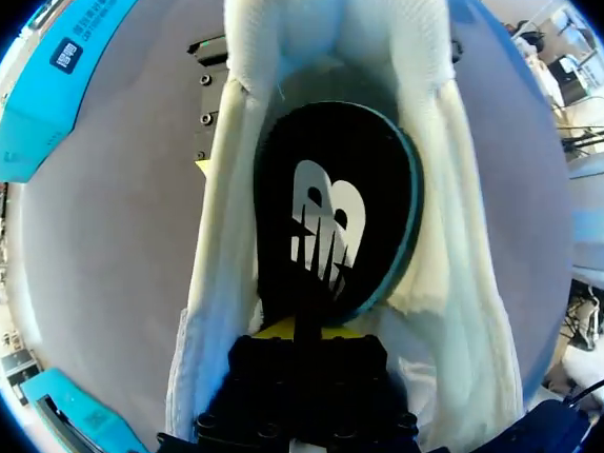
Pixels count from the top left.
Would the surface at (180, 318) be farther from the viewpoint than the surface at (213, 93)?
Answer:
Yes
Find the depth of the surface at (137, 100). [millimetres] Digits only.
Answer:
145
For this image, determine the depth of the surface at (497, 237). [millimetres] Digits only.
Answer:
125
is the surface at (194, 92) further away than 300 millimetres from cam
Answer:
No
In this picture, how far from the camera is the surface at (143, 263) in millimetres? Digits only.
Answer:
142
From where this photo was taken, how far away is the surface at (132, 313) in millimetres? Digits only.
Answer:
142
